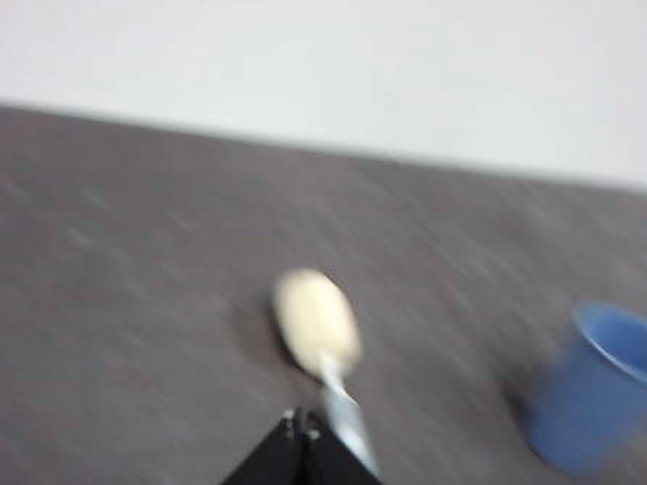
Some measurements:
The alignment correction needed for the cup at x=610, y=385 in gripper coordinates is 20.5 centimetres right and 13.6 centimetres down.
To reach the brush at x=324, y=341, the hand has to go right.
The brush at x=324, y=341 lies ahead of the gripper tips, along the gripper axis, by 34.7 centimetres.
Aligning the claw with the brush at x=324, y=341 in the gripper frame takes 1.6 centimetres right and 13.1 centimetres down.
